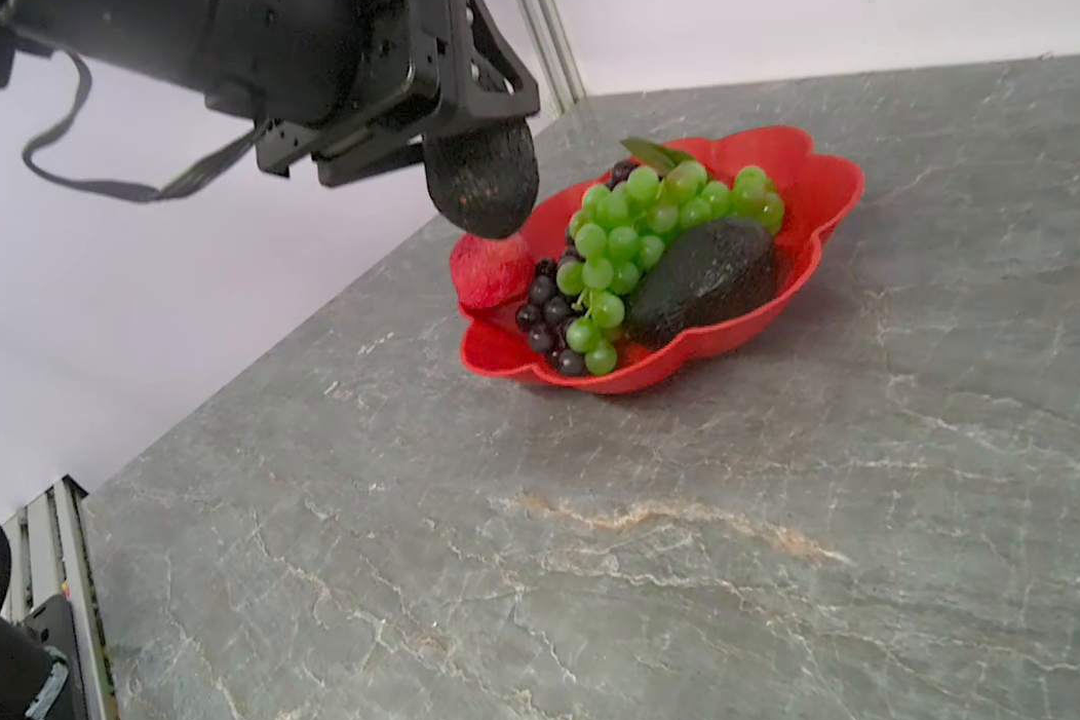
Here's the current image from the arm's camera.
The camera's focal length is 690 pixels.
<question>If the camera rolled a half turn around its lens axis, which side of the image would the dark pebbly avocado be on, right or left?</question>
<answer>left</answer>
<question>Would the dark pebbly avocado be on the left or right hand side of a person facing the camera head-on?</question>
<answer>left</answer>
